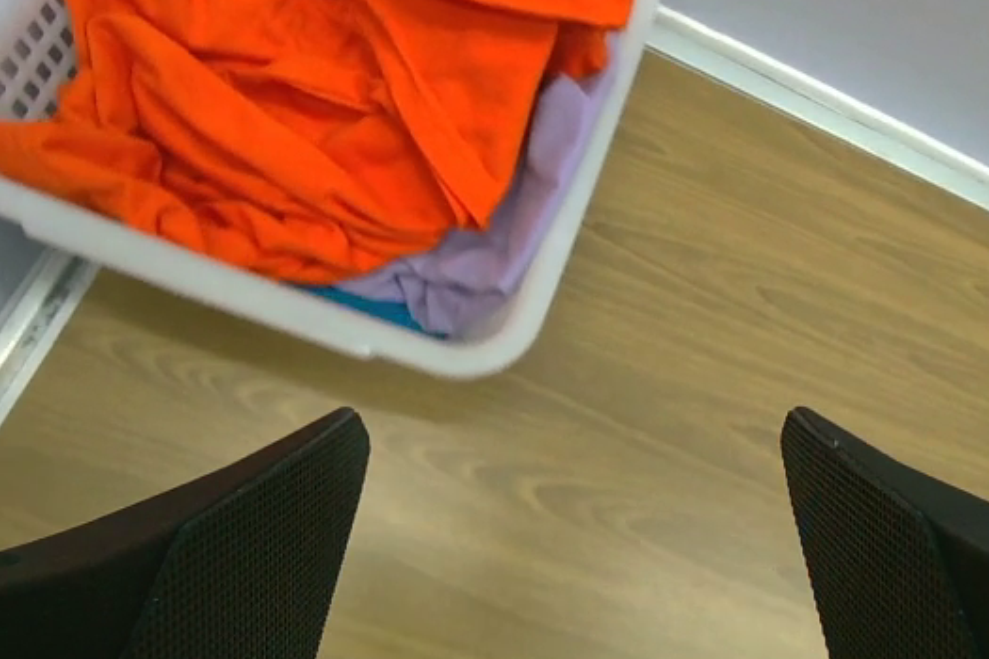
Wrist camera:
Prompt: Exercise: find the lateral displacement from the fingertips to the orange cloth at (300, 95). In mm, please. No need to be exact. Number only. Count right as positive.
Response: -137

Prompt: How far in the gripper's pointing direction does the basket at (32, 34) lie beyond the fingertips? In mm, please. No need to be exact. Number only.
Response: 223

Prompt: Lateral offset direction of the basket relative to the TCP: left or right?
Response: left

Prompt: Looking down the gripper's axis, how far ahead of the tips is the orange cloth? In mm, please. No need to be exact. Number only.
Response: 229

